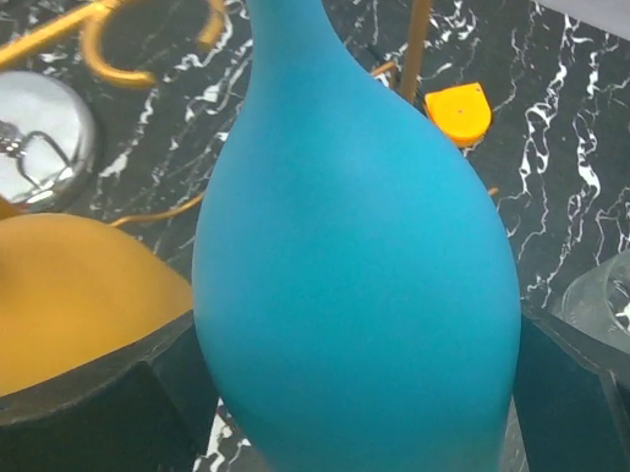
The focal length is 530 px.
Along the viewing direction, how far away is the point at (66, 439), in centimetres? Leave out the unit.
7.3

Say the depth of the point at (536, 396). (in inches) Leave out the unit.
4.5

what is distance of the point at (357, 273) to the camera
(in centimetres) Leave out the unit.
8.5

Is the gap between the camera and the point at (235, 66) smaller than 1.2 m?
Yes.

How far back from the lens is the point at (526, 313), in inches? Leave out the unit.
4.8

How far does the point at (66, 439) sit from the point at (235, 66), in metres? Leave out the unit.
0.494

